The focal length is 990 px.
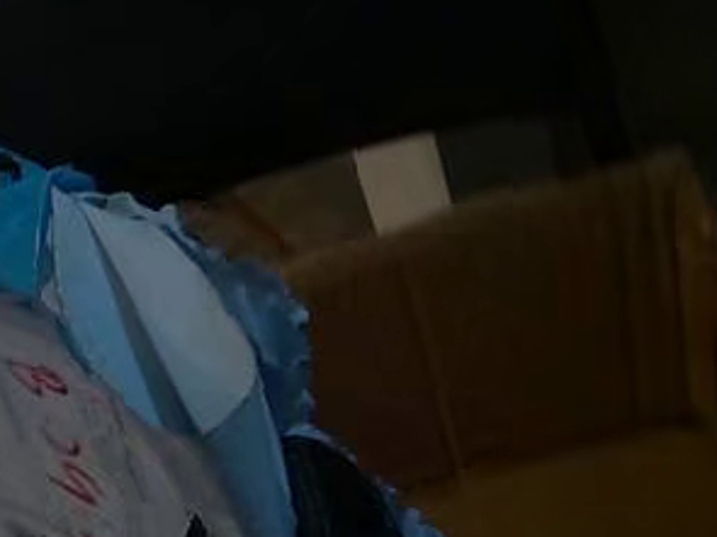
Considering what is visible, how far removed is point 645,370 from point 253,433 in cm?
44.8

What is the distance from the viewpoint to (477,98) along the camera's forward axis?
54.9cm

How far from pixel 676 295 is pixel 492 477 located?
0.422 feet

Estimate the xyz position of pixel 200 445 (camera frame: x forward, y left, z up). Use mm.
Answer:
(73, 12, -13)

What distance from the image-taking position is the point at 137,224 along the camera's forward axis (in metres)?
0.080

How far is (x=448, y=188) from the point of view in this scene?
0.845 metres

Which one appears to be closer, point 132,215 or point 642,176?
point 132,215

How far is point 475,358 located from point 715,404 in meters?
0.120

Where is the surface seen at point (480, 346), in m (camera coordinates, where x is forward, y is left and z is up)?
(0.483, -0.056, -0.038)

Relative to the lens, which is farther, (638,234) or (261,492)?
(638,234)

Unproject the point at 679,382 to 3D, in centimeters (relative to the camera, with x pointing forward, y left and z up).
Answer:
(50.1, -15.2, -5.6)

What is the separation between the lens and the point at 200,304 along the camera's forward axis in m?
0.076

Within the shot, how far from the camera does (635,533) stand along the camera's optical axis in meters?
0.485

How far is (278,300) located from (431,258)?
0.373m

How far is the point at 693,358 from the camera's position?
49.4cm

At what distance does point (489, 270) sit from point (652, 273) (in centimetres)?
7.3

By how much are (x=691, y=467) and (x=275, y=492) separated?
1.534 feet

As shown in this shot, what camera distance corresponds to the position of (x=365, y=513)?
0.083m

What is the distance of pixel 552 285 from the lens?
1.551 feet

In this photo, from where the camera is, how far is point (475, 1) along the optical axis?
542 millimetres
